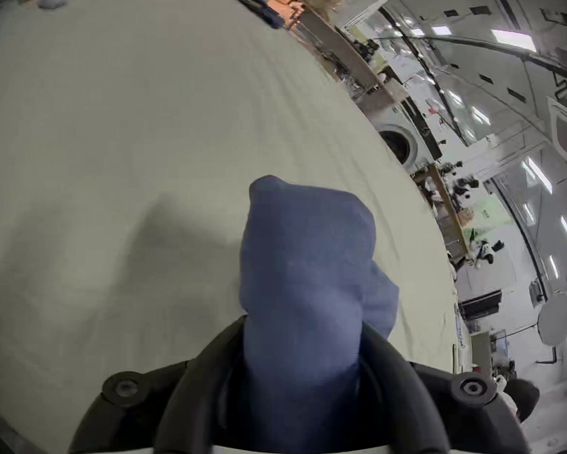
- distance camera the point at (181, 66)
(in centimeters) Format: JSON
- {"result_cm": 17.0}
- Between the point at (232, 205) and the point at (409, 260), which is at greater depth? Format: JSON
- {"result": "point at (409, 260)"}
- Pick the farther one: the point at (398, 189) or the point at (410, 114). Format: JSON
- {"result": "point at (410, 114)"}
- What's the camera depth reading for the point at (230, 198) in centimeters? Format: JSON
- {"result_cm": 16.7}
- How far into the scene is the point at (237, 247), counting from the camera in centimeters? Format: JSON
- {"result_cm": 15.7}
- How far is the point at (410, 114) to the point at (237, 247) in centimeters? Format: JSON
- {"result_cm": 148.5}
